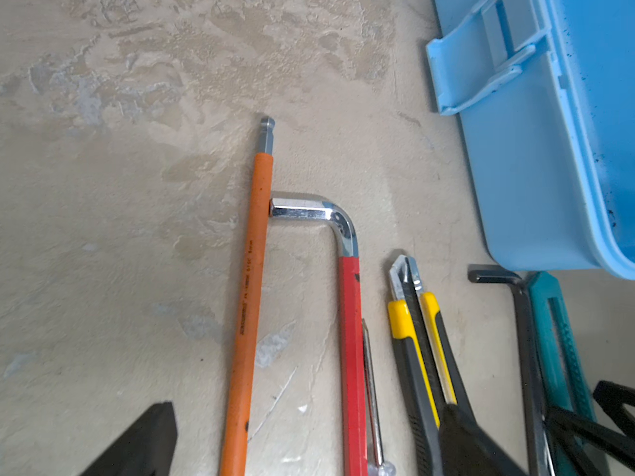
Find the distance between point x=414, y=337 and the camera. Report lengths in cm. 18.4 centimetres
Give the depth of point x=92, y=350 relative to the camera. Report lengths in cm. 14.3 centimetres
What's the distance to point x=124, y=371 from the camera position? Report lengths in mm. 146 millimetres
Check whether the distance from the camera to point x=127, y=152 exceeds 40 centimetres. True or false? false
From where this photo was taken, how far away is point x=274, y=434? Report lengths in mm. 164 millimetres
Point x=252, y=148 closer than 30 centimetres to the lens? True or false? true
